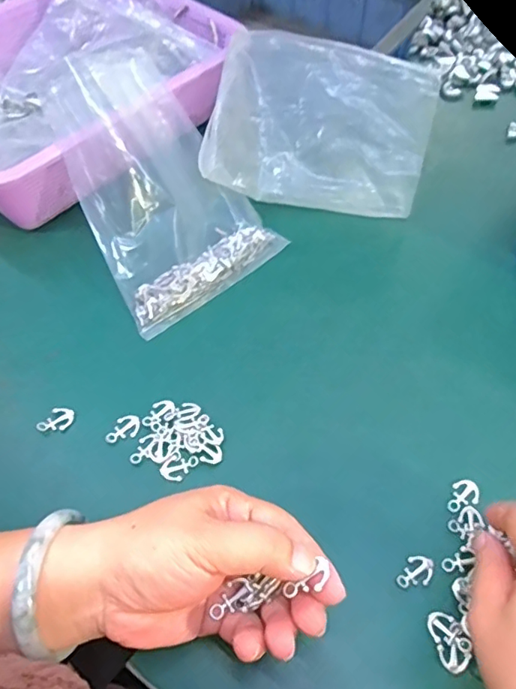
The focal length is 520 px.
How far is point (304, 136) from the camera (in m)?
0.399
